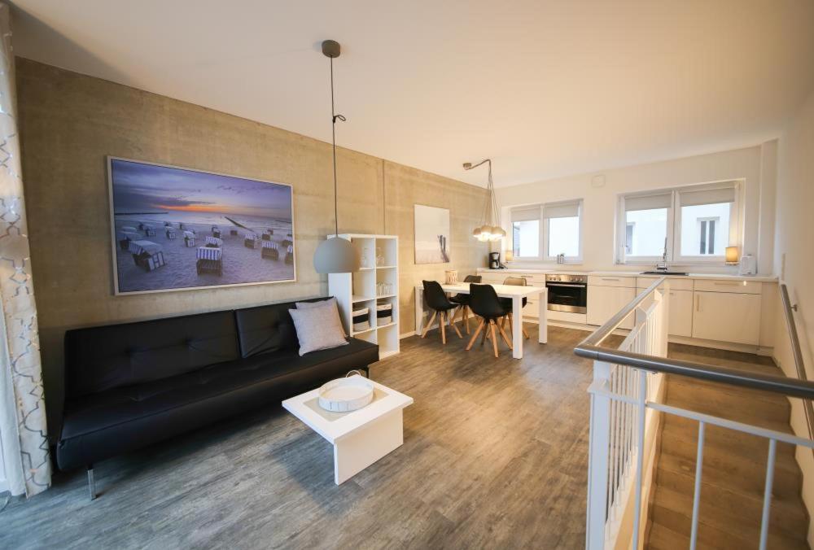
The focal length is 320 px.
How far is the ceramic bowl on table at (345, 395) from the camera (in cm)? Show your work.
Edge pixels: (317, 402), (374, 388)
Actual size ≈ 38.5 cm
Size in the image = √((374 − 317)² + (402 − 388)²) = 59 px
Depth = focal length × actual size ÷ size in the image = 320 × 38.5 ÷ 59 = 208.8 cm
